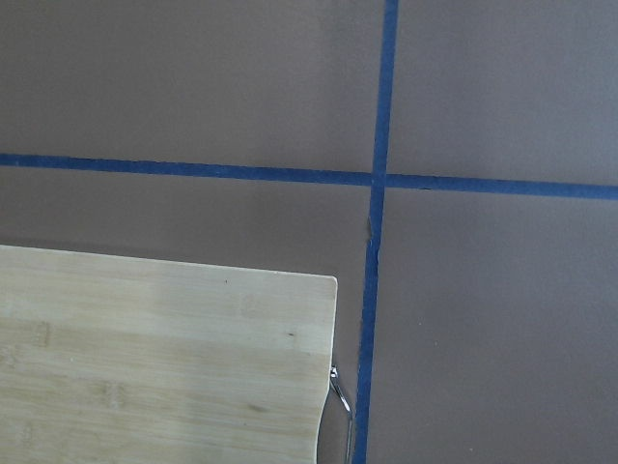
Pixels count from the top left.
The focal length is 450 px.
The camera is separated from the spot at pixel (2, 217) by 36 centimetres.
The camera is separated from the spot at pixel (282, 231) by 34 centimetres.
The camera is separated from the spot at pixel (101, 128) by 36 centimetres.
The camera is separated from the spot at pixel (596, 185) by 32 centimetres.
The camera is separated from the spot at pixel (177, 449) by 33 centimetres.
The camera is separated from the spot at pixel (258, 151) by 34 centimetres.
